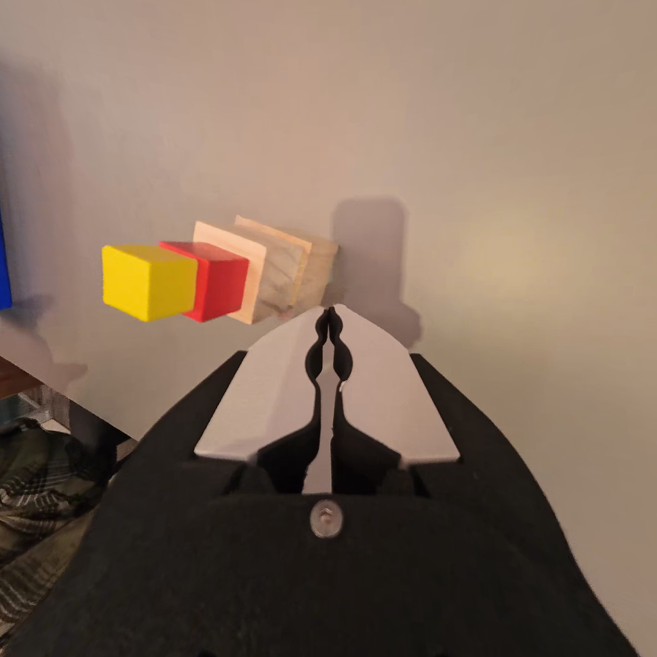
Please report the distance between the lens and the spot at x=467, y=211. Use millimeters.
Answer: Roughly 166 millimeters
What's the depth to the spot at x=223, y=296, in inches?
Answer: Roughly 4.5 inches
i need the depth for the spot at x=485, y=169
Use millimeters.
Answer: Roughly 157 millimeters
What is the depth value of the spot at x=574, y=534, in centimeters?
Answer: Roughly 19.3 centimeters
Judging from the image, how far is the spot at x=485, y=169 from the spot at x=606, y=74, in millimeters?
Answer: Roughly 59 millimeters
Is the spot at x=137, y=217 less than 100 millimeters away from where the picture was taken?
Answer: No
